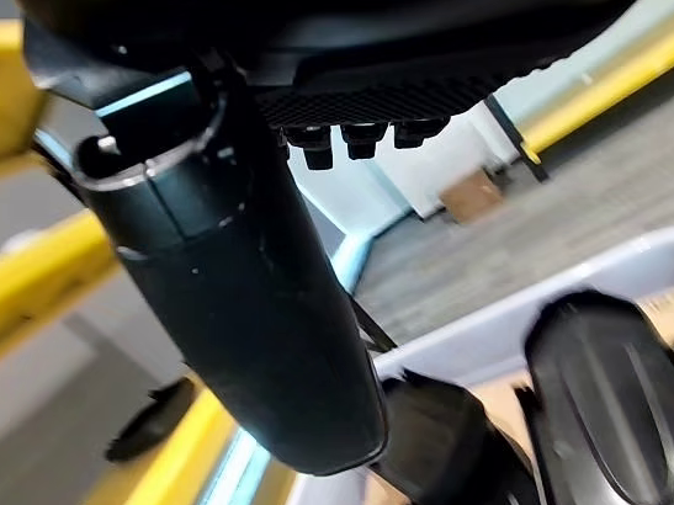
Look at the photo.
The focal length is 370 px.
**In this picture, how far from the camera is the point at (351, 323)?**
2.8 in.

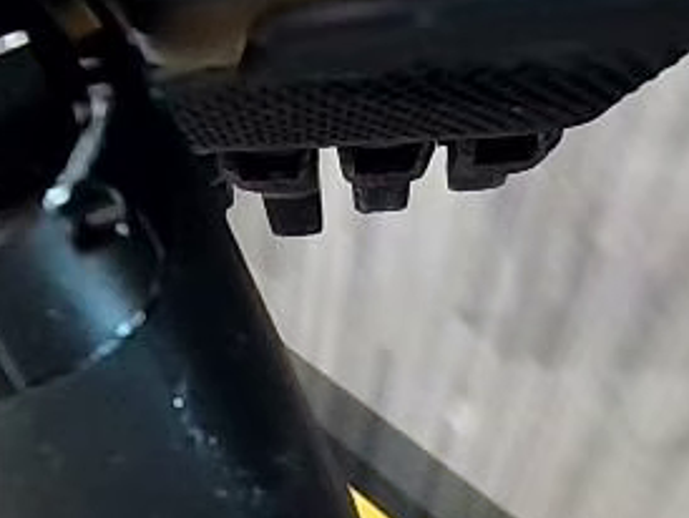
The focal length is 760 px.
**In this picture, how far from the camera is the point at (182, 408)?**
2.6 in.

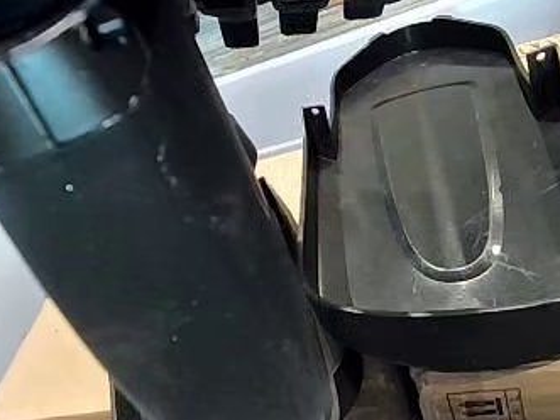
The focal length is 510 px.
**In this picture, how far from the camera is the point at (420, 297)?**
8.5 in.

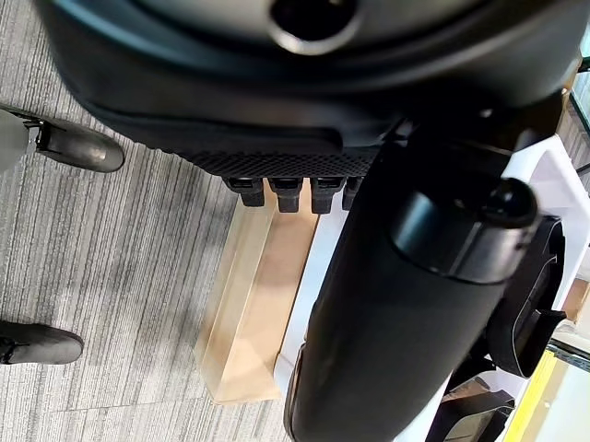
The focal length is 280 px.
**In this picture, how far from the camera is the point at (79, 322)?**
20.7 in.

